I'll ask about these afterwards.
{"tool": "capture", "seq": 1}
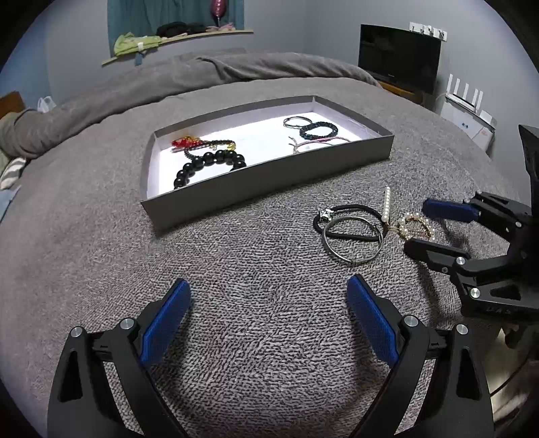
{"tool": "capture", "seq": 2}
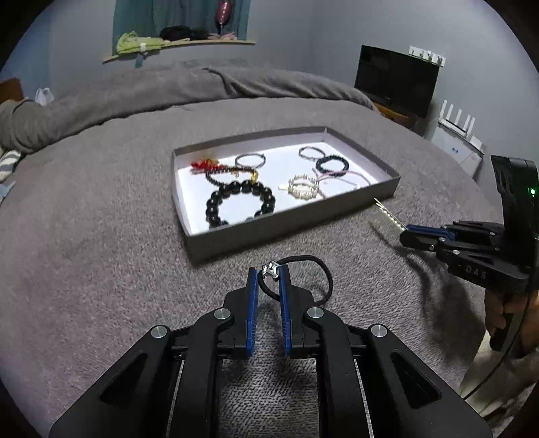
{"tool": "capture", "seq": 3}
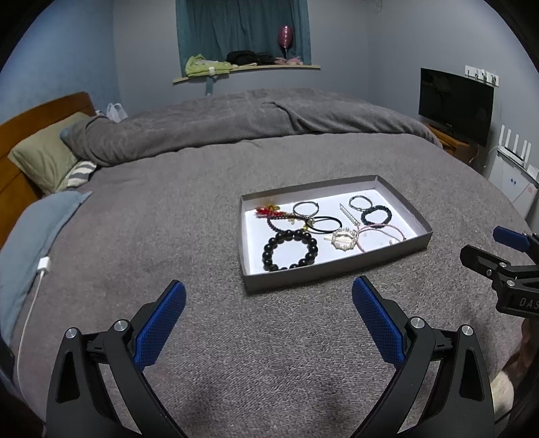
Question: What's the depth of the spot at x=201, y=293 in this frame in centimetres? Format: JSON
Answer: {"result_cm": 26.1}

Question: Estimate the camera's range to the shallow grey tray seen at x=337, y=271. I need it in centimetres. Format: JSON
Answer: {"result_cm": 25.4}

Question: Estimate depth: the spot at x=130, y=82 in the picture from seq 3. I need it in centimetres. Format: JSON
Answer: {"result_cm": 148.5}

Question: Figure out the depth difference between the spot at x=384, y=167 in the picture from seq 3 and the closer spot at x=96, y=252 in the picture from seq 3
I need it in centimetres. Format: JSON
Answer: {"result_cm": 17.0}

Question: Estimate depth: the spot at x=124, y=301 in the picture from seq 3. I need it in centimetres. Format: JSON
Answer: {"result_cm": 24.4}

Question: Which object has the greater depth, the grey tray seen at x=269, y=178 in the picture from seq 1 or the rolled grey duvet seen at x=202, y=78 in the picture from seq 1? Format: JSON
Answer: {"result": "rolled grey duvet"}

